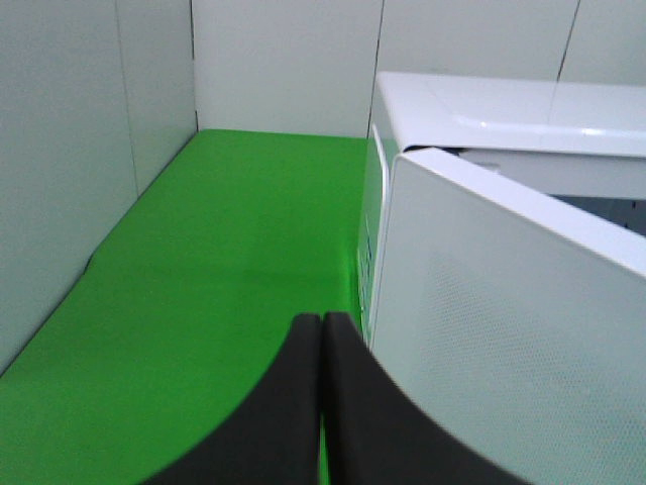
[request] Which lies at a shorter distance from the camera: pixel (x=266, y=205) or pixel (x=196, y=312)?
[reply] Pixel (x=196, y=312).
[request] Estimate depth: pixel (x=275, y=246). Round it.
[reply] About 0.69m.
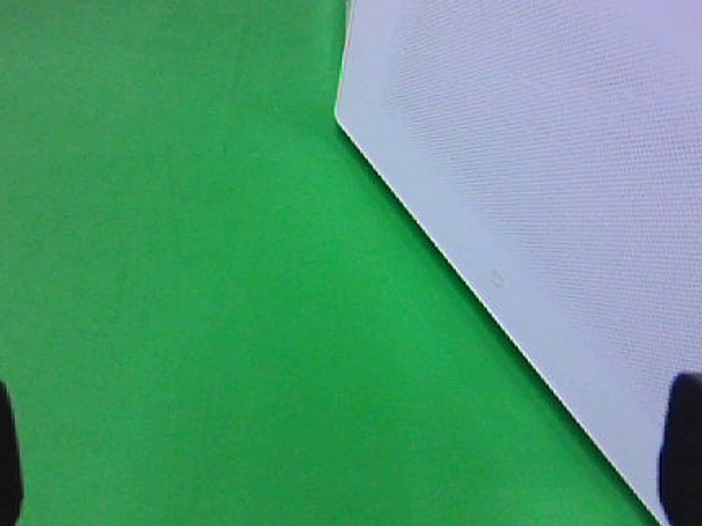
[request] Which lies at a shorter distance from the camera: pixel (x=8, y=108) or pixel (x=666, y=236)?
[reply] Pixel (x=666, y=236).
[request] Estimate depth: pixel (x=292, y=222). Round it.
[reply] About 0.48m.
